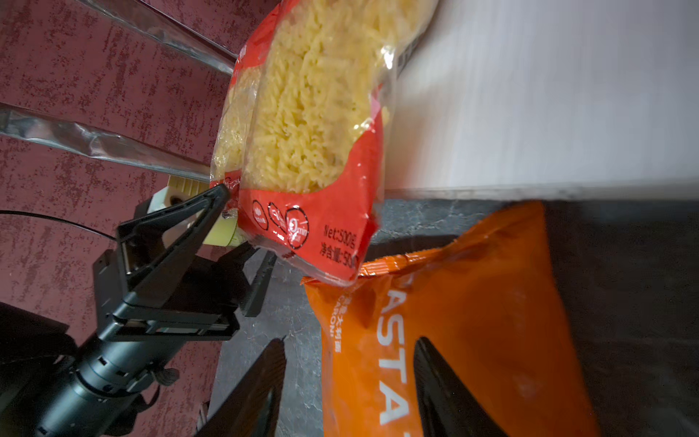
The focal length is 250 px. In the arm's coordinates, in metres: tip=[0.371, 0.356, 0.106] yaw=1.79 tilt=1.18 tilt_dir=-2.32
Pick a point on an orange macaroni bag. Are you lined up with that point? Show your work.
Orange macaroni bag: at (472, 295)
Going straight down, the gripper lands at: (407, 347)
Error right in the picture ≈ 0.028 m
Error up in the picture ≈ 0.020 m
Picture right, in the arm's axes = (cos(yaw), sin(yaw)) = (cos(1.79), sin(1.79)) = (-0.217, 0.976)
Picture up, in the arm's axes = (-sin(yaw), cos(yaw)) = (-0.976, -0.217)
Move = error right · picture right + error up · picture up = 0.028 · (-0.217, 0.976) + 0.020 · (-0.976, -0.217) = (-0.026, 0.023) m
Goal = tip + move = (0.371, 0.356) + (-0.026, 0.023) = (0.345, 0.379) m
Distance to move = √((-0.026)² + 0.023²) = 0.035 m
Lined up (within 0.02 m)? 0.035 ≥ 0.02, so no
